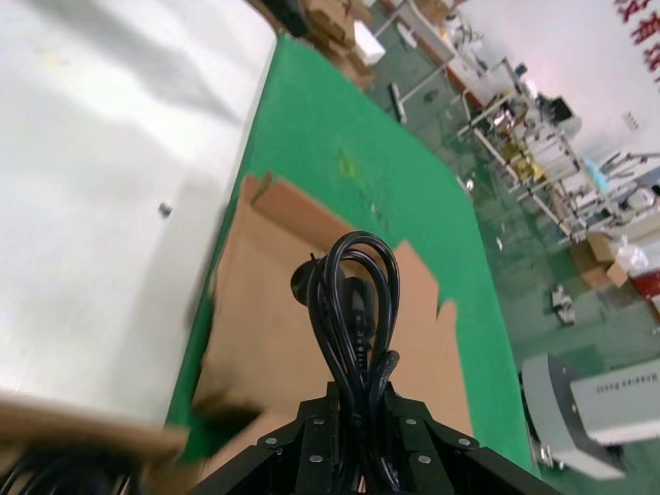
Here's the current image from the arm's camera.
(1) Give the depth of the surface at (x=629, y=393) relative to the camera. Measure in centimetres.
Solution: 199.6 centimetres.
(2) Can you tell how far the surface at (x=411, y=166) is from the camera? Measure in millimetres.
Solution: 860 millimetres.
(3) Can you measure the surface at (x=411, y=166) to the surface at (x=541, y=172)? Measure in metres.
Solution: 4.251 metres.
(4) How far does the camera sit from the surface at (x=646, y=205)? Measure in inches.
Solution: 196.7 inches.
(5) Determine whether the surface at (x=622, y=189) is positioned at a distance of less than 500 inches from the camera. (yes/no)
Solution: Yes.
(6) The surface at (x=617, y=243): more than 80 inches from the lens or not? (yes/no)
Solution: Yes.
